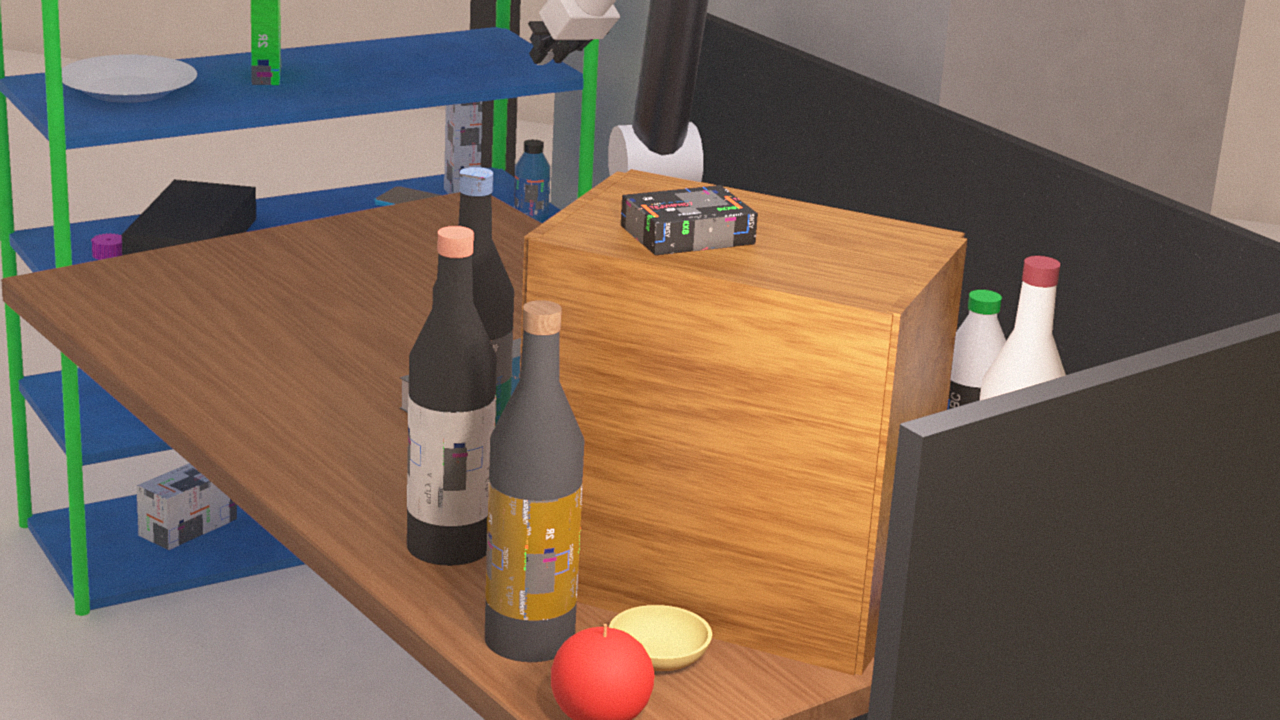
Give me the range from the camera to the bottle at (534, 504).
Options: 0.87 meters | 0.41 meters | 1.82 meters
1.82 meters
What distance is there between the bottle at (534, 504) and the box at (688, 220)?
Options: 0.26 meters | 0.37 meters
0.26 meters
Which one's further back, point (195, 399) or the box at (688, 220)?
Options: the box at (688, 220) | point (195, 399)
point (195, 399)
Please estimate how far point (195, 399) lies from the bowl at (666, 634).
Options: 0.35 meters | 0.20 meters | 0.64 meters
0.64 meters
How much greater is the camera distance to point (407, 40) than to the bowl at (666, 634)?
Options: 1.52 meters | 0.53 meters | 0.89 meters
1.52 meters
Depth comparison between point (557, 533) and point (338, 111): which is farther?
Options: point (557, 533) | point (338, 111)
point (338, 111)
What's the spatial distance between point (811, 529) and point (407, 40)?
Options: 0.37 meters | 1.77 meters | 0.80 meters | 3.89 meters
1.77 meters
